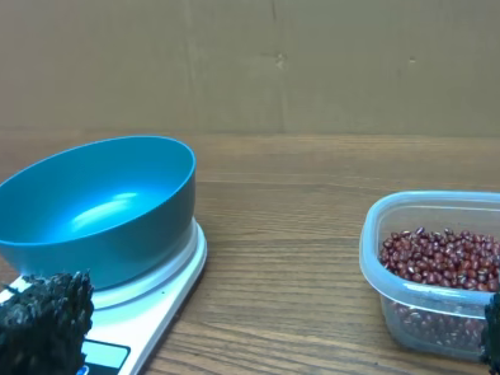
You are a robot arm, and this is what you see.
> Would a small pan to the left move the white scale at 138,305 closer to the edge of the picture?
no
> If you guide a person facing the camera toward the deep blue bowl at 90,211 by clock directions, with 12 straight ahead, is it closer to 3 o'clock or 9 o'clock?
3 o'clock
> Is a left pan the correct fix for the white scale at 138,305 being off-centre?
yes
